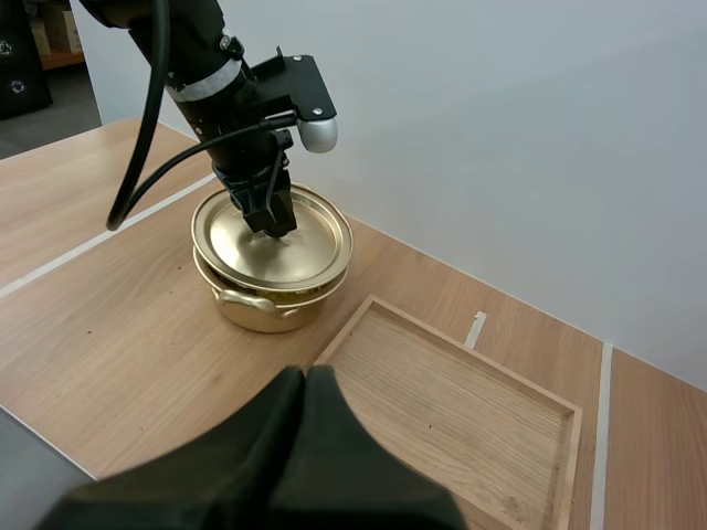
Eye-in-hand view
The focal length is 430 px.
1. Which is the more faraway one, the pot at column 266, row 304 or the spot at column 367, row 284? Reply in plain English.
The spot at column 367, row 284 is further.
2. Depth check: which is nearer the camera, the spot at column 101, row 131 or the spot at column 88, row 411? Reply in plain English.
The spot at column 88, row 411, I think.
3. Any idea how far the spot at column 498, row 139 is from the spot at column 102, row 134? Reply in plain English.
Estimated: 609mm.
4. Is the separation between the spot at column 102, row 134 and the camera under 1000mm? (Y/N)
Y
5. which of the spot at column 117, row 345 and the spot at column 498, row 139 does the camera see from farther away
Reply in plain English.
The spot at column 498, row 139 is farther.
